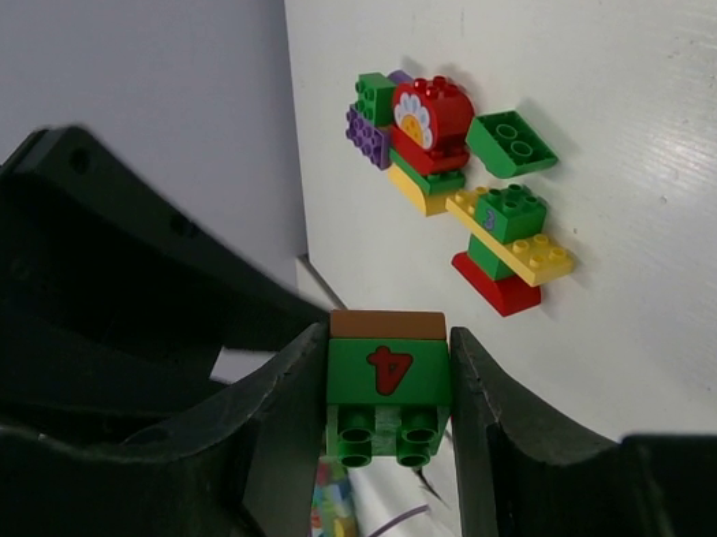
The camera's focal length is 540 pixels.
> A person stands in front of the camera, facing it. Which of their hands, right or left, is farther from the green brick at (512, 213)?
Right.
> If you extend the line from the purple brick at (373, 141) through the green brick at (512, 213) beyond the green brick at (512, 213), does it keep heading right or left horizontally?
Right.
